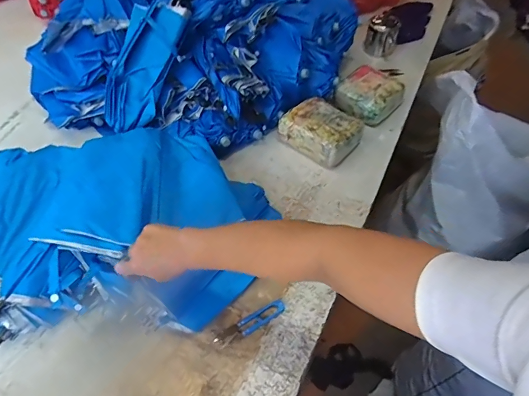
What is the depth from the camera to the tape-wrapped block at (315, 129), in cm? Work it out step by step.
Opposite edges: (289, 110), (353, 150)
Real size across the view: about 16.2 cm
Apparent size = sqrt((353 - 289)^2 + (150 - 110)^2) = 75 px
Focal length: about 370 px
Distance = focal length * real size / apparent size = 370 * 16.2 / 75 = 79.9 cm
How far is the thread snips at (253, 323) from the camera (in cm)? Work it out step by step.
Opposite edges: (215, 344), (284, 304)
Real size across the view: about 12.6 cm
Apparent size = sqrt((284 - 215)^2 + (344 - 304)^2) = 80 px
Distance = focal length * real size / apparent size = 370 * 12.6 / 80 = 58.3 cm
